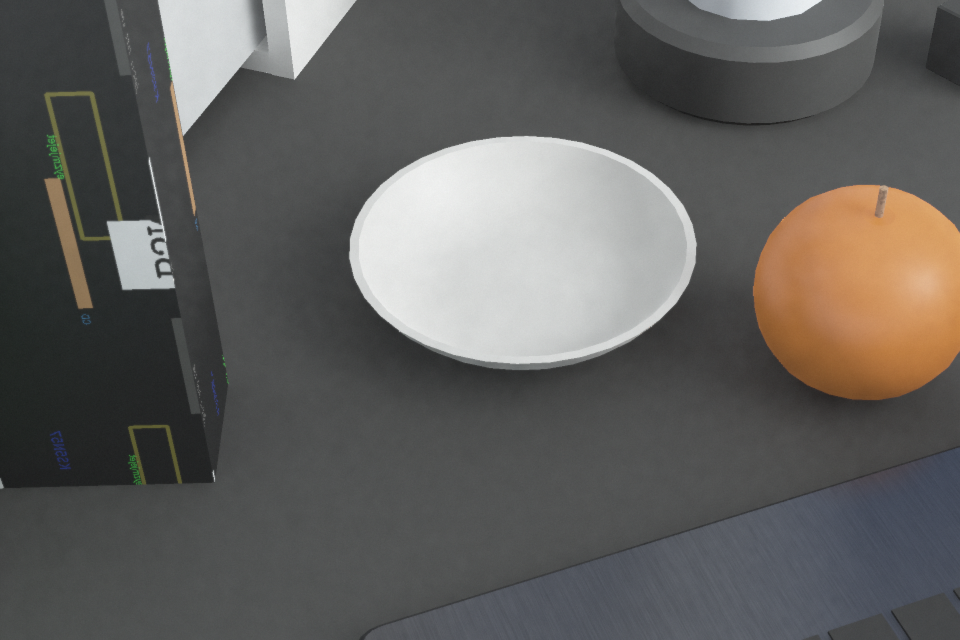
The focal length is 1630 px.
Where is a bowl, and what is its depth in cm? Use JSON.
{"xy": [522, 251], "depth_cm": 55.5}
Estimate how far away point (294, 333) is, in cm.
53.4
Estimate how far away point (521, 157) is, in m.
0.57
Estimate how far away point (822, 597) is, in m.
0.44
